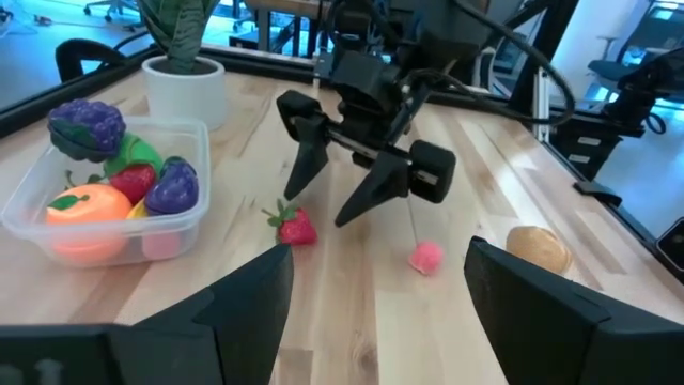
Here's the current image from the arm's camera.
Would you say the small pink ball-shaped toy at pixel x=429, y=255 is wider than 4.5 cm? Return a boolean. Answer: False
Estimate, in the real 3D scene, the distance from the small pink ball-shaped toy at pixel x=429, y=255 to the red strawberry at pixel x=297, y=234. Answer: The real-world distance between the small pink ball-shaped toy at pixel x=429, y=255 and the red strawberry at pixel x=297, y=234 is approximately 11.5 cm.
